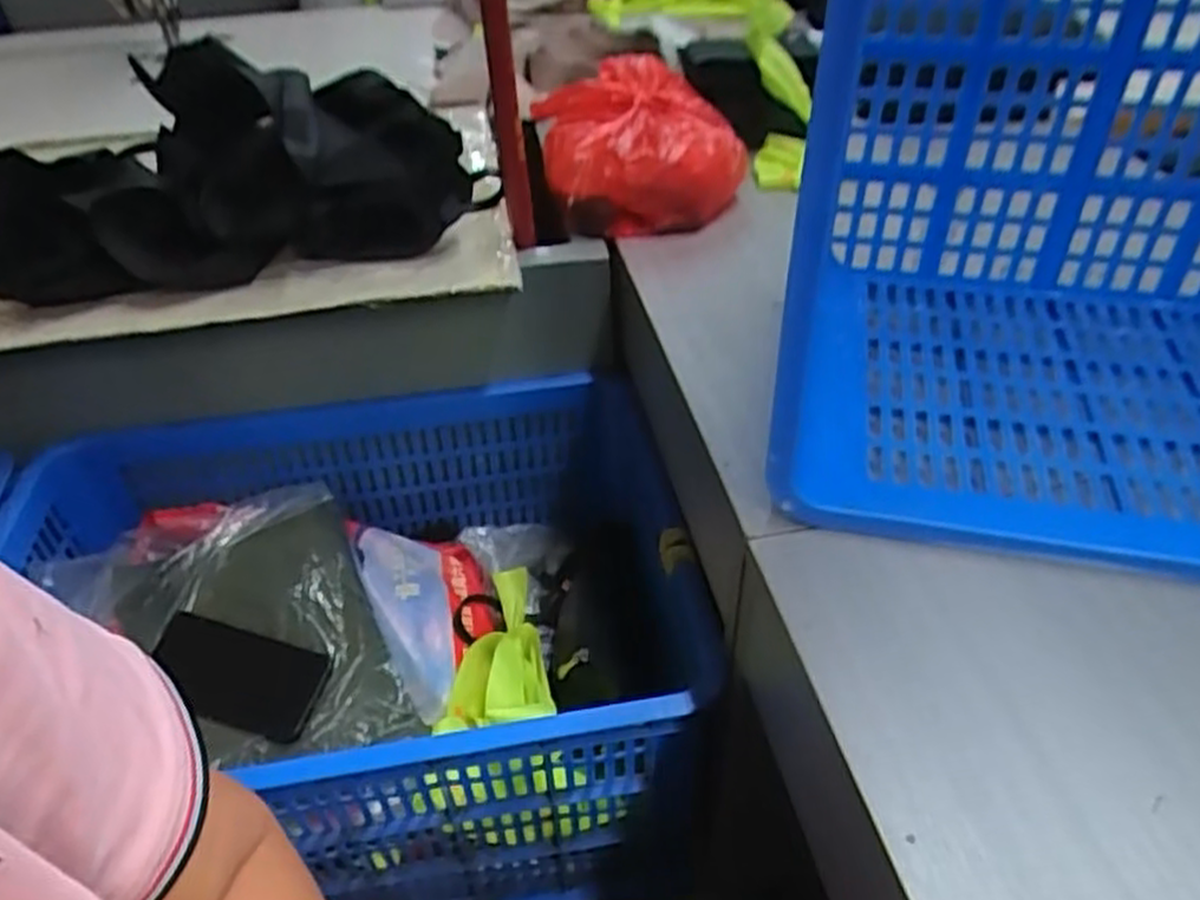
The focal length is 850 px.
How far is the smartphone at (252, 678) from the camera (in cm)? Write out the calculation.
Edge pixels: (152, 652), (316, 703)
Real size parallel to the image plane ≈ 15.6 cm
Size in pixels = √((316 - 152)² + (703 - 652)²) = 172 px
Depth = focal length × real size / size in pixels = 850 × 15.6 / 172 = 77.1 cm
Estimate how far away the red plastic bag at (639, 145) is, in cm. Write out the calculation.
Edge pixels: (542, 151), (747, 151)
Real size parallel to the image plane ≈ 21.7 cm
Size in pixels = 747 - 542 = 205 px
Depth = focal length × real size / size in pixels = 850 × 21.7 / 205 = 90.0 cm
